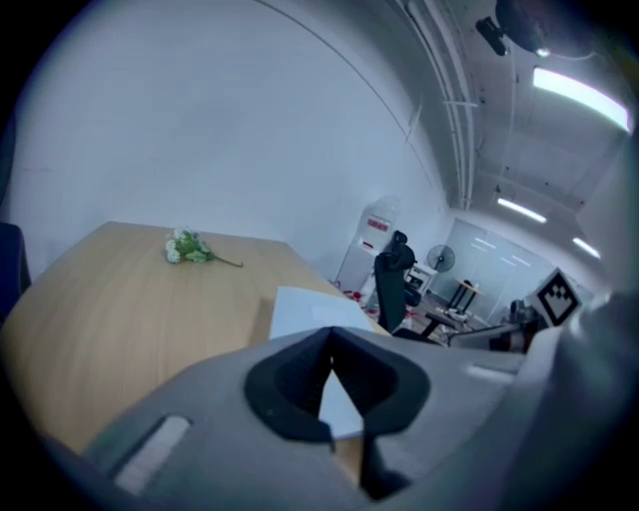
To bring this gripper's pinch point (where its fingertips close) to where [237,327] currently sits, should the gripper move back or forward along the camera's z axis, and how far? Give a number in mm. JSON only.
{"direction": "forward", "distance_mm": 160}

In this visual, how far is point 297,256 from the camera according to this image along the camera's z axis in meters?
0.793

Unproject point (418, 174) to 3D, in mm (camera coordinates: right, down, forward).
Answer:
(1271, -1094, 1731)

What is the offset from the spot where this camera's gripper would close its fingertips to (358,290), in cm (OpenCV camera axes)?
(28.9, 27.7, 119.8)

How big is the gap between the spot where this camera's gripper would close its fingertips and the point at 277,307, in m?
0.228

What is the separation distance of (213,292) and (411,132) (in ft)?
7.037

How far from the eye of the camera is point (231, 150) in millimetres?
563

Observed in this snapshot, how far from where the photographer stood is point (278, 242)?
91.3cm

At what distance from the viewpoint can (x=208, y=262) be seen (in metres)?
0.430

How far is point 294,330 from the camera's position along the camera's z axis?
259 mm

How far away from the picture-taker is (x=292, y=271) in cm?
61.0

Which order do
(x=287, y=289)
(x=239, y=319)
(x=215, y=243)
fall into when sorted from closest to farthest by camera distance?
(x=239, y=319), (x=287, y=289), (x=215, y=243)

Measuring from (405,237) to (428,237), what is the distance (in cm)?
172.4

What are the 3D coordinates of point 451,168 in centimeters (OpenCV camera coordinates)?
(290.1, -198.2, 258.9)

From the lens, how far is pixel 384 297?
777mm

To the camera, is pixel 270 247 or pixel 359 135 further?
pixel 359 135

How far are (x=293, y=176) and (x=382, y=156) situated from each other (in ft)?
3.010

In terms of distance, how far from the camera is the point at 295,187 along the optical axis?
2.787 feet

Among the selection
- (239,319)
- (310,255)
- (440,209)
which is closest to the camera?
(239,319)

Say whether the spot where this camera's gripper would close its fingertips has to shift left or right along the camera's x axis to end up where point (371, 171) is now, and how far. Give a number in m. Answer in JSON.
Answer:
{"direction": "right", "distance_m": 0.391}

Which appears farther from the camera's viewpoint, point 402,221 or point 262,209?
point 402,221

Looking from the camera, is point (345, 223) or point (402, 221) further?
point (402, 221)

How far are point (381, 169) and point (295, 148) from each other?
0.879 metres

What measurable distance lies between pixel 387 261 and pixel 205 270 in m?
0.861

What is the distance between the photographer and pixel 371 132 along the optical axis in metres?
1.001

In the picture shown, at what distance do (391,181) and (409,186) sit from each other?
48.8 cm

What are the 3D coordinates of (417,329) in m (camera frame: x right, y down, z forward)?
(1.327, 1.097, 1.847)
